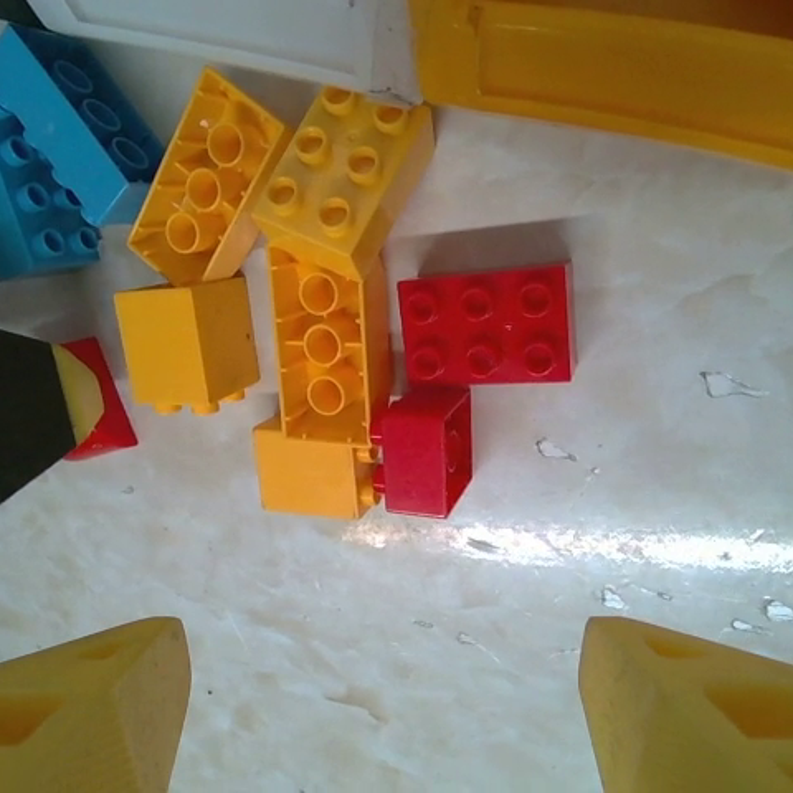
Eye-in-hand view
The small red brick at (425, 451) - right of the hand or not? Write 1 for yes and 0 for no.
1
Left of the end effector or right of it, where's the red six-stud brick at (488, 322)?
right
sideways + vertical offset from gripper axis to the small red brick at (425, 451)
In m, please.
0.01 m right, then 0.02 m down
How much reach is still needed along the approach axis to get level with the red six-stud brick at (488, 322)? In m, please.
~0.10 m
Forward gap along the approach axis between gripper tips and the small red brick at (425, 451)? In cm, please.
~9 cm
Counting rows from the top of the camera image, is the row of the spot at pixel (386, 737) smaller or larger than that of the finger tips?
larger
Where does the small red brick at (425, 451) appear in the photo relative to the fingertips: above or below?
above
